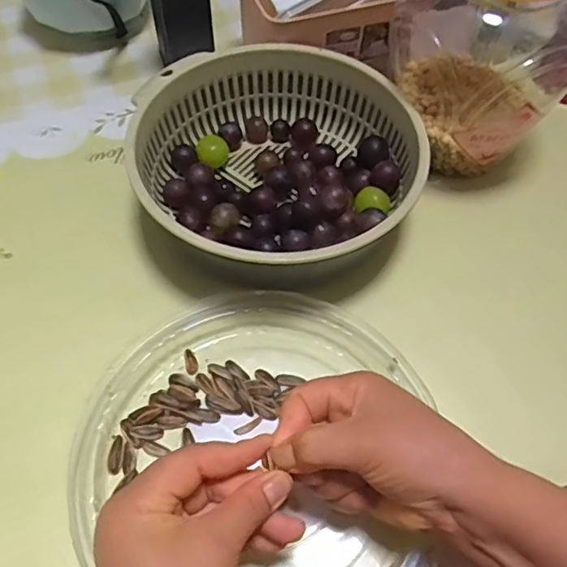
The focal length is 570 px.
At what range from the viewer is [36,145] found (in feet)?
1.76

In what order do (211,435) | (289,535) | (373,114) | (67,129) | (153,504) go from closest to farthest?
(153,504)
(289,535)
(211,435)
(373,114)
(67,129)

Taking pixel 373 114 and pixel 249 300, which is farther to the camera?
pixel 373 114

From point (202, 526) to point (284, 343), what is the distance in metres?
0.18

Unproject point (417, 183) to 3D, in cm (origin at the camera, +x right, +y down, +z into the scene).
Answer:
(9.7, -7.3, 41.5)

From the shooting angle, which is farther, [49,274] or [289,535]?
[49,274]

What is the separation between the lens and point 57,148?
0.53 m

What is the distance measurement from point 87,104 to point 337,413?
0.42 meters

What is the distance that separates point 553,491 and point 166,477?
0.648 ft

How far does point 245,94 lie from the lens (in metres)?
0.52

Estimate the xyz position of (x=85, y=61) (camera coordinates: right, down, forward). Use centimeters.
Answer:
(-20.9, -23.4, 60.1)

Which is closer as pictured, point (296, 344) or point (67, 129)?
point (296, 344)

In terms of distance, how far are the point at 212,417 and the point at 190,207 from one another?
172 millimetres

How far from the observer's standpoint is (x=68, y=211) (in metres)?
0.49

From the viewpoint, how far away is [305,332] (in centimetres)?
42.9

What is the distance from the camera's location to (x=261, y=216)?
463 millimetres

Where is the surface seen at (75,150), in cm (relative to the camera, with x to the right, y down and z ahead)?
(-19.4, -12.4, 53.2)

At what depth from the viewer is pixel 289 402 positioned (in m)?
0.33

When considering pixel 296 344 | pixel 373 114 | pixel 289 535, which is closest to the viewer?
pixel 289 535

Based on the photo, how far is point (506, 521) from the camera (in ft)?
0.92

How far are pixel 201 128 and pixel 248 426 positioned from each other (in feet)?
0.91

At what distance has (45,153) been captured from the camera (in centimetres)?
53.0

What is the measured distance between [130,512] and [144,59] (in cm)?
49.3
